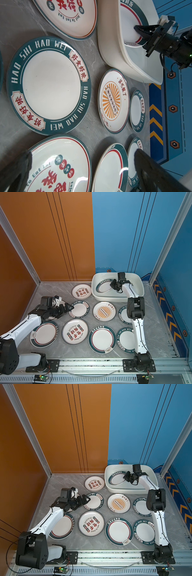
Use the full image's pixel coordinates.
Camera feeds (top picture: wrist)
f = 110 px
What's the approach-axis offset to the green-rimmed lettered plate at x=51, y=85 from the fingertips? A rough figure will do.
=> 0.15 meters.
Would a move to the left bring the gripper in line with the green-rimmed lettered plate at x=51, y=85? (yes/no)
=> Yes.
